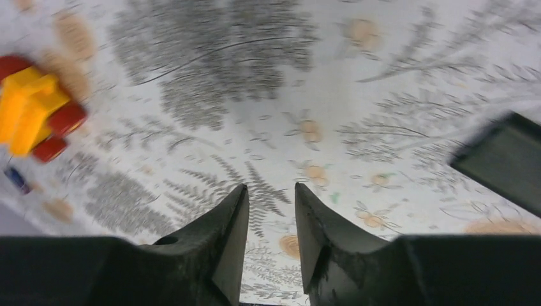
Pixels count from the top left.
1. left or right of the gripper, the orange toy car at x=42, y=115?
My answer: left.
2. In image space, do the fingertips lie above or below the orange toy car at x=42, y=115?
In the picture, the fingertips are below the orange toy car at x=42, y=115.
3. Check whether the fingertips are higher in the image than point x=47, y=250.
Yes.
